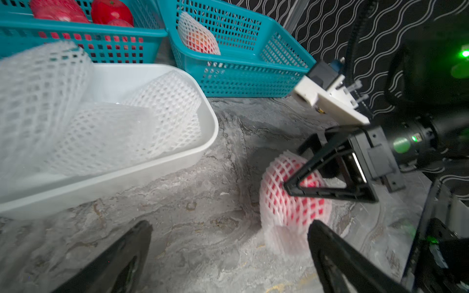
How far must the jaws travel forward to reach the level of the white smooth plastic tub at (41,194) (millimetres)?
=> Roughly 33 millimetres
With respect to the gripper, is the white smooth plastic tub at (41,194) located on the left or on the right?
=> Left
